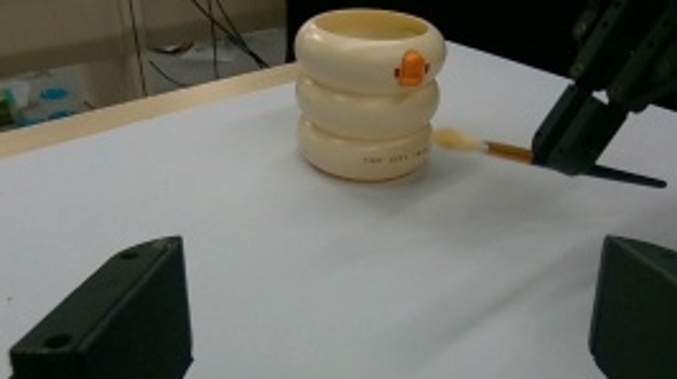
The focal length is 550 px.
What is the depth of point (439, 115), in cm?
50.5
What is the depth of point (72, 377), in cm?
6.4
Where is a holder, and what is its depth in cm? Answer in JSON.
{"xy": [372, 92], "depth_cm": 35.1}
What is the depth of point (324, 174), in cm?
40.6
